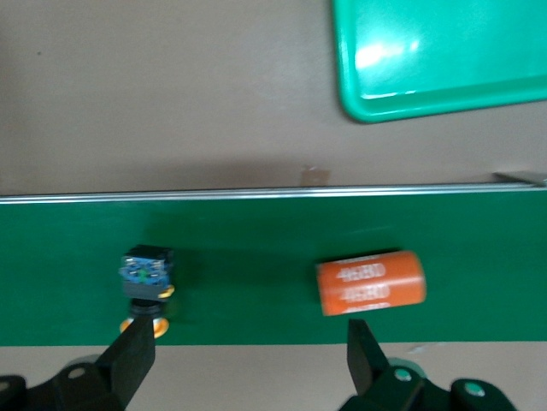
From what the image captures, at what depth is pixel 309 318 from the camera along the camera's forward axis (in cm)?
31.2

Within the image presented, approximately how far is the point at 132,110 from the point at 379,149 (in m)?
0.255

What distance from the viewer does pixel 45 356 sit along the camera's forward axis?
1.372 ft

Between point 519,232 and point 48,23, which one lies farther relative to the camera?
point 48,23

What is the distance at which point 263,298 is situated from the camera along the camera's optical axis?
1.013ft

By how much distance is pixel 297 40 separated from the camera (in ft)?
1.023

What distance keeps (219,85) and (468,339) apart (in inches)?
13.54

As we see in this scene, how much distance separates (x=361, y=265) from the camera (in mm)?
280

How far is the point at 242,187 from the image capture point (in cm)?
35.4

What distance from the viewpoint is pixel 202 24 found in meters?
0.311

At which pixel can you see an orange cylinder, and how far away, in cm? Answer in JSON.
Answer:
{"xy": [371, 282], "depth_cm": 27.1}

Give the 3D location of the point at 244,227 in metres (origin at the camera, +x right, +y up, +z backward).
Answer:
(-0.027, -0.018, -0.292)

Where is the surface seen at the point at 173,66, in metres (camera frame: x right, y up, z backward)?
(-0.100, 0.137, -0.322)

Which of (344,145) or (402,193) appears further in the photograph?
(344,145)

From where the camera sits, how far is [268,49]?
0.315 m

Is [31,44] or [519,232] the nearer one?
[519,232]

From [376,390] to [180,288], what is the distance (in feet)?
0.798

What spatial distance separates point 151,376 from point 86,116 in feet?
1.064
